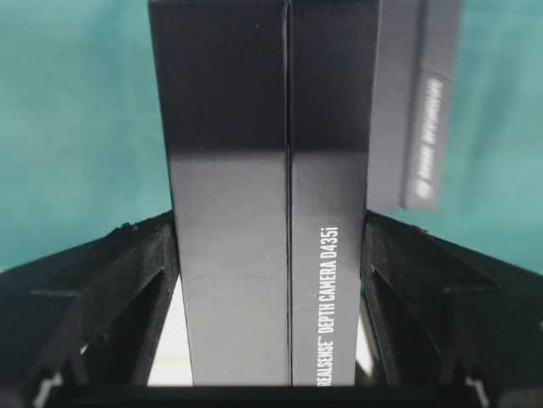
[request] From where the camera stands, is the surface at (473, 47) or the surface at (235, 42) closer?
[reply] the surface at (235, 42)
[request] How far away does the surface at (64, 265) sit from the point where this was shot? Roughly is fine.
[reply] 11 centimeters
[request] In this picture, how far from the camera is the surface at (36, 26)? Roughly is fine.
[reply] 35 centimeters
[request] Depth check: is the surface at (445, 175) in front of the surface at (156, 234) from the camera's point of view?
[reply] no
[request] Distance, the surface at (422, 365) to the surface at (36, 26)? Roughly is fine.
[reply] 33 centimeters
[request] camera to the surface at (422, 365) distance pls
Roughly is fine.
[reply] 12 centimeters
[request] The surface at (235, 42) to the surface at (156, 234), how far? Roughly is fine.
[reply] 5 centimeters
